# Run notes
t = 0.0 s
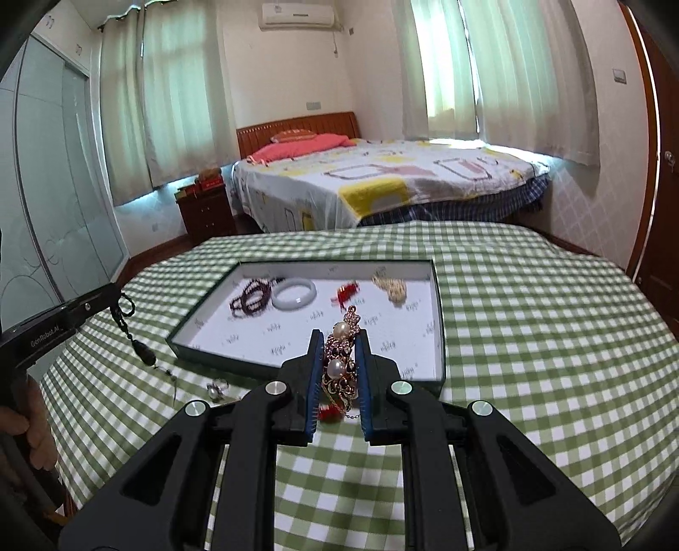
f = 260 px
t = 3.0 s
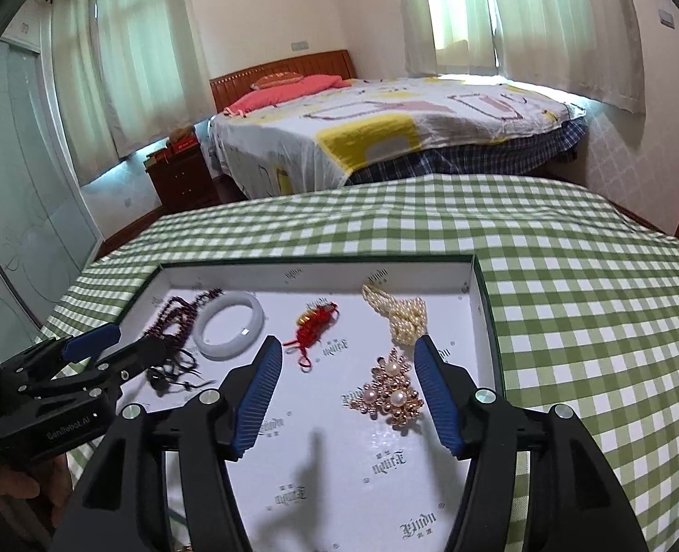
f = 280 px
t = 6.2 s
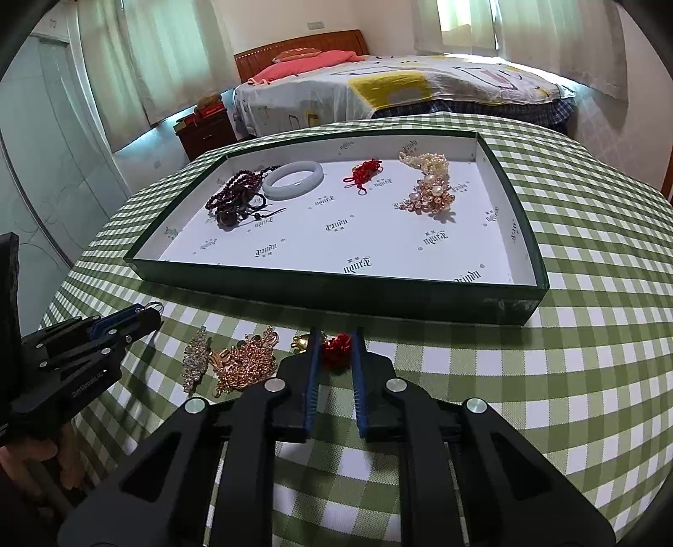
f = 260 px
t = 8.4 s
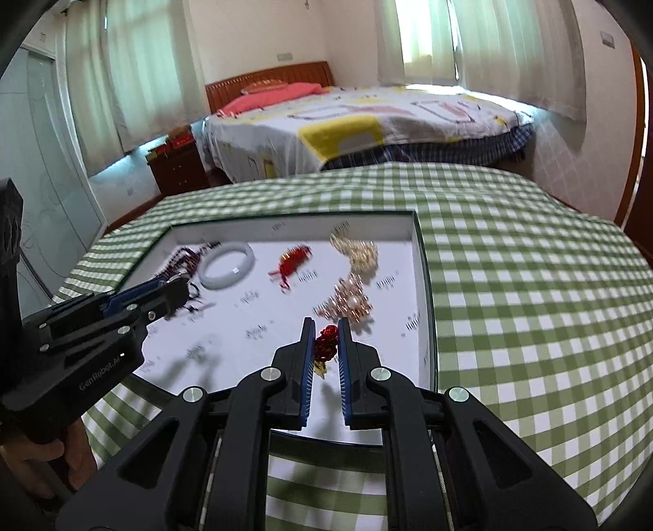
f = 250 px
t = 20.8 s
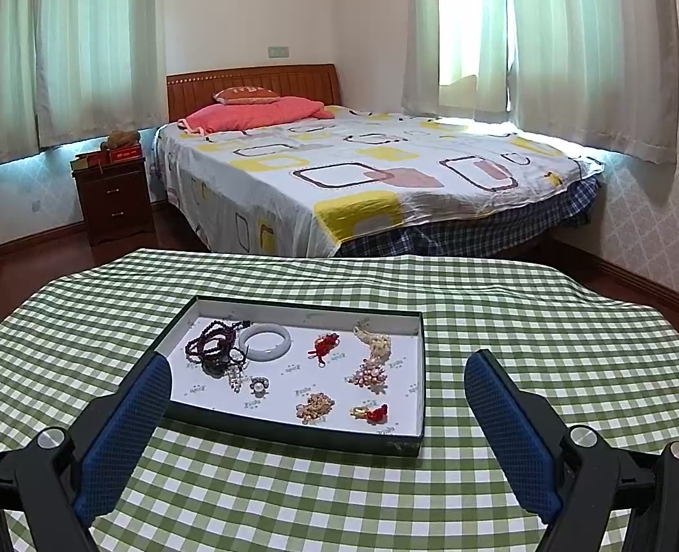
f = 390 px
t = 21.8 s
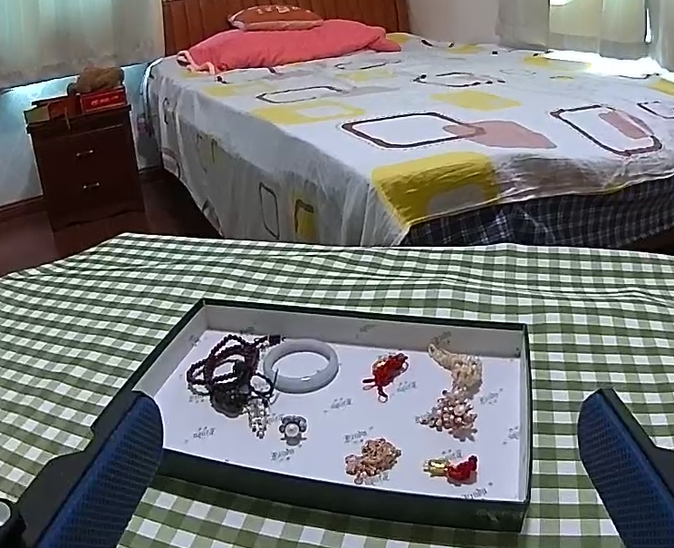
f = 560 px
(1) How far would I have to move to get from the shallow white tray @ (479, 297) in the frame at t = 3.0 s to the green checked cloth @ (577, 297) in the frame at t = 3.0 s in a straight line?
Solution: 4.3 inches
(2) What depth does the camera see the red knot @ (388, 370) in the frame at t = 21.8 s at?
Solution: 19.6 inches
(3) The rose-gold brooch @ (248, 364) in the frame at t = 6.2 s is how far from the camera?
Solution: 5.2 inches
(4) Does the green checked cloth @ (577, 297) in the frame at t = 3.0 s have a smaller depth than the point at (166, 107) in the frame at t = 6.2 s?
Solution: Yes
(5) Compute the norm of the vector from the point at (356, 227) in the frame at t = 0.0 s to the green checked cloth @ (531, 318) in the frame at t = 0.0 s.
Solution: 18.6 inches
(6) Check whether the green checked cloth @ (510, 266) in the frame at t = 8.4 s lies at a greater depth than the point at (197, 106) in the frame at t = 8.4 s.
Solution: No
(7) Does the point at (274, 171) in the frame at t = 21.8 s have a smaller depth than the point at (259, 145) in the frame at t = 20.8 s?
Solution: Yes
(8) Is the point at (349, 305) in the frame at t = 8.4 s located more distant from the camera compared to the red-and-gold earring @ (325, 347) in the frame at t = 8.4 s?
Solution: Yes
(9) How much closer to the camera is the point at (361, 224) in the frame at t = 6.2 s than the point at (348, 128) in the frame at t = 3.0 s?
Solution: 10.8 inches
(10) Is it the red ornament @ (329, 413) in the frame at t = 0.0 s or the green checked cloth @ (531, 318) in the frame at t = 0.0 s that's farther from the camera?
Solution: The green checked cloth
